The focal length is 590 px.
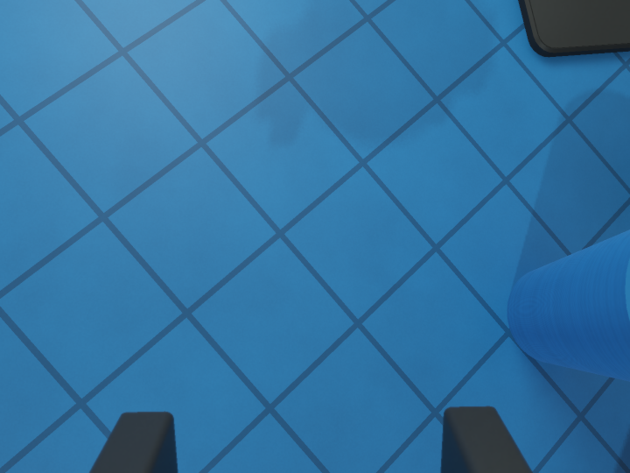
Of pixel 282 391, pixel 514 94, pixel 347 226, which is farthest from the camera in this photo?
pixel 514 94

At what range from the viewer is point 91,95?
0.265 metres

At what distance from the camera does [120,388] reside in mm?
246

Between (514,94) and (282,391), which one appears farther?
(514,94)

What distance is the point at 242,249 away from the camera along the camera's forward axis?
26.9 cm

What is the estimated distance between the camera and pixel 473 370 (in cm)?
28.4

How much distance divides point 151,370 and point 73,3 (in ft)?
0.555

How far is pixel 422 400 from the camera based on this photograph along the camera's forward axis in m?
0.276

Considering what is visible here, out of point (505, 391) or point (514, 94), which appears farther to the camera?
point (514, 94)

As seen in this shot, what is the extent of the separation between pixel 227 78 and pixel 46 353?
14.6cm

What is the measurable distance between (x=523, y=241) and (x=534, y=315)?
0.050 meters

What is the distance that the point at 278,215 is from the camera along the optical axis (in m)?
0.275

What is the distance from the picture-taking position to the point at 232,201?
0.890 ft

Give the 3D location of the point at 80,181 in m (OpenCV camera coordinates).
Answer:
(-0.102, -0.024, 0.257)

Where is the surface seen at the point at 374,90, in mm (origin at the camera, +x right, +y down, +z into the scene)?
(30, -74, 299)

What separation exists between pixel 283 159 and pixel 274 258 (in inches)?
1.88

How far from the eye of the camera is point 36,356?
0.790 feet

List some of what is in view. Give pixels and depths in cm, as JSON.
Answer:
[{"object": "cup", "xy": [577, 310], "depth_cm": 23.3}]
